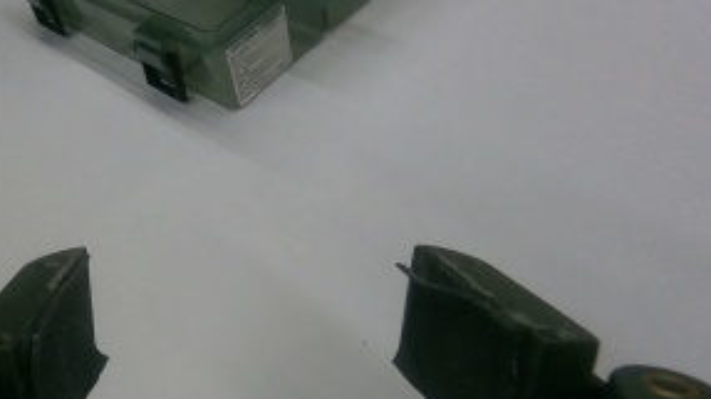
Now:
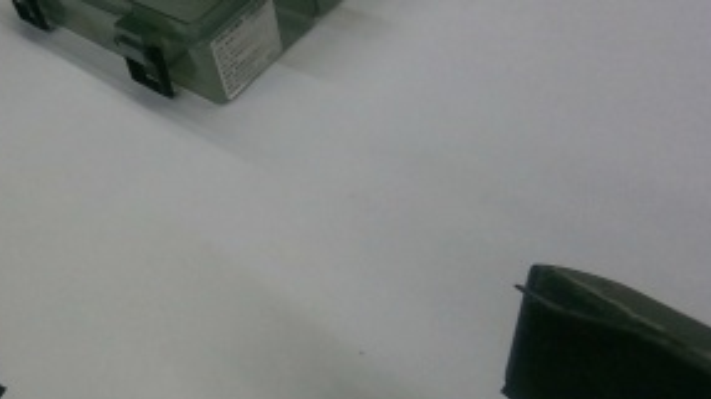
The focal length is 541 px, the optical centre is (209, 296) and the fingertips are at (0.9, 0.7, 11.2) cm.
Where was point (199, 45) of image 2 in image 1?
[214, 53]
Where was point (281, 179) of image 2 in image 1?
[288, 181]
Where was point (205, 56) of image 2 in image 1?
[219, 63]
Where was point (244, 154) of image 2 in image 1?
[254, 157]
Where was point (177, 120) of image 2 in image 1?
[190, 123]
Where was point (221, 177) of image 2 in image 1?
[232, 178]
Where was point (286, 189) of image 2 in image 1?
[293, 190]
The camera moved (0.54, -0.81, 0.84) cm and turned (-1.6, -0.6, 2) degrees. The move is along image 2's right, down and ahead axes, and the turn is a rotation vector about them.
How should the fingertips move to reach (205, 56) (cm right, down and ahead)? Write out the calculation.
Match in image 1: (219, 63)
Lens distortion: small, but the shift is too small to rely on once the turn is undone
Estimated depth ≈ 21.1 cm
Right of the camera = (x - centre x) * depth / focal length = (205 - 209) * 21.1 / 541 = -0.2 cm
Down from the camera = (y - centre y) * depth / focal length = (56 - 296) * 21.1 / 541 = -9.4 cm
Offset = (right, down, depth) - fingertips = (-0.2, -9.4, 21.1) - (0.9, 0.7, 11.2) = (-1.1, -10.1, 9.9) cm
Between the fingers? no
